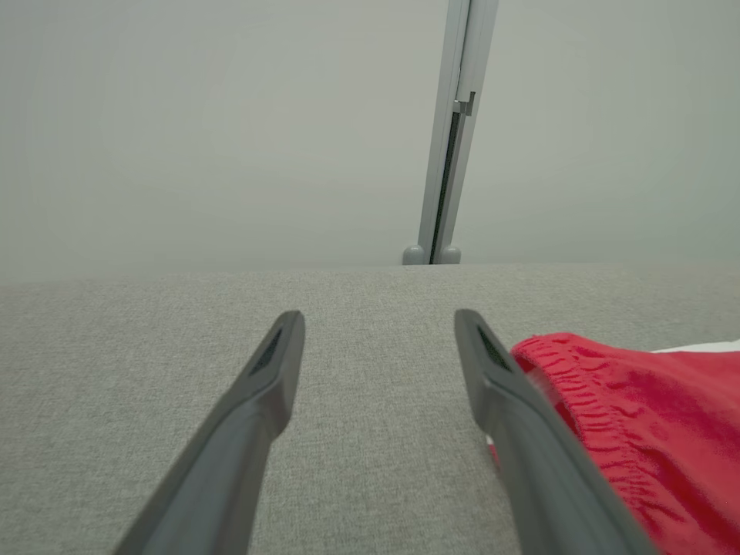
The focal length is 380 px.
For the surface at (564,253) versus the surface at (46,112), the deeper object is the surface at (564,253).
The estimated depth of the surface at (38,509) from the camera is 15.7 cm.
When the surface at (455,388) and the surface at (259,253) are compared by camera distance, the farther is the surface at (259,253).
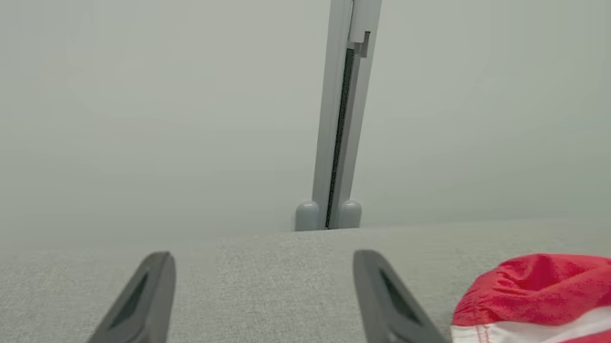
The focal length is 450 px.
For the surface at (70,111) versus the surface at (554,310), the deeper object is the surface at (70,111).
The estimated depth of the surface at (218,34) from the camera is 62.7 cm.
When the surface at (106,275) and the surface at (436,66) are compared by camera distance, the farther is the surface at (436,66).
